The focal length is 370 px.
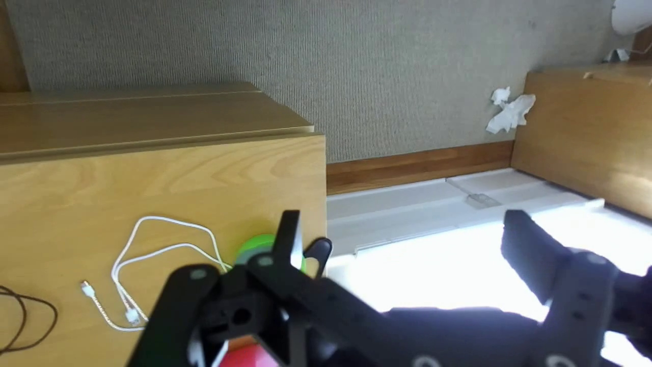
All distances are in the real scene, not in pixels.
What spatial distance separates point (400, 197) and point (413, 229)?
27.5 cm

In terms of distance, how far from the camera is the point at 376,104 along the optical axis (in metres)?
1.452

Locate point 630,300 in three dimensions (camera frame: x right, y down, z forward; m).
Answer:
(0.089, 0.034, 0.111)

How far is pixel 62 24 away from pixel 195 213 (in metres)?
0.858

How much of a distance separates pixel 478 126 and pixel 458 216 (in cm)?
52.0

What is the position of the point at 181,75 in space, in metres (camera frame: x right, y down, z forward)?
(-0.464, -0.344, 1.177)

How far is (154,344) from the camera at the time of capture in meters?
0.082

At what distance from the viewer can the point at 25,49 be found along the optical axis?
102.5 centimetres

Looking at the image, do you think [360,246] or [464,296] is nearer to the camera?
[464,296]

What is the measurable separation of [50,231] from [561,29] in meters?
1.938

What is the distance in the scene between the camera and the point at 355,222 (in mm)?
1331

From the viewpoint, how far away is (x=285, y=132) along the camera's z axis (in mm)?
616

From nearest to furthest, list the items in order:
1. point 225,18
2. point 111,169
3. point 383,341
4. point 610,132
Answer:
point 383,341 → point 111,169 → point 225,18 → point 610,132

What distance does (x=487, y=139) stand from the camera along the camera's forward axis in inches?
67.60

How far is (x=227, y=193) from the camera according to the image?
1.880 feet

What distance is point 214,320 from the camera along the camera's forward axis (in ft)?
0.358

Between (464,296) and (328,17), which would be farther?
(328,17)

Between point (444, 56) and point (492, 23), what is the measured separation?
0.245m

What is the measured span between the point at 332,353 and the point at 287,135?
0.521 meters

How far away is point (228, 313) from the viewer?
0.112 metres

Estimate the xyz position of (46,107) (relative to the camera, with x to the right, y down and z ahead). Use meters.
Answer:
(-0.601, -0.163, 0.796)

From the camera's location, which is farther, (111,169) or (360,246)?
(360,246)

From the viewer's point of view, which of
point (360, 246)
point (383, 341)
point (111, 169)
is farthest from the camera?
point (360, 246)
